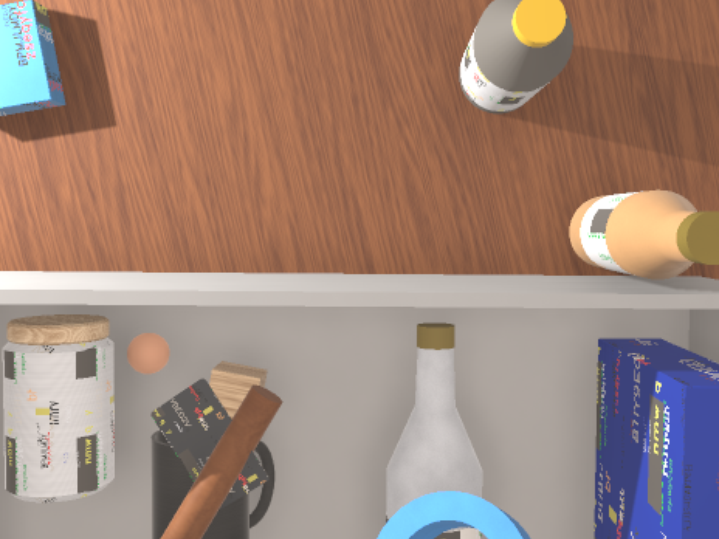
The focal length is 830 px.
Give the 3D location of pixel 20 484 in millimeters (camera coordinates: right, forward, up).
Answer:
(-250, 627, -159)

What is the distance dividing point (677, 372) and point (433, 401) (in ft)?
0.619

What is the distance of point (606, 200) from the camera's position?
60.8cm

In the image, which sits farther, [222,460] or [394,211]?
[394,211]

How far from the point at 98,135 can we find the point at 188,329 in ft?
0.575

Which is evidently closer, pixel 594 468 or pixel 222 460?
pixel 222 460

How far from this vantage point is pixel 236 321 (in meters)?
0.691

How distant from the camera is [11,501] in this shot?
0.708m

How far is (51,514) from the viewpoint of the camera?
0.707m

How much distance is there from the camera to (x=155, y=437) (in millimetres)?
637

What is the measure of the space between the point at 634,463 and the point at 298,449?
0.273 metres

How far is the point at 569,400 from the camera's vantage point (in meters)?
0.685

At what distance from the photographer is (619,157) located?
0.674m

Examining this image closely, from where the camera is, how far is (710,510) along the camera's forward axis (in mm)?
487

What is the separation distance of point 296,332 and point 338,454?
0.357 ft

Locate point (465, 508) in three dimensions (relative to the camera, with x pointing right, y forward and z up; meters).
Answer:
(0.072, 0.562, -0.163)
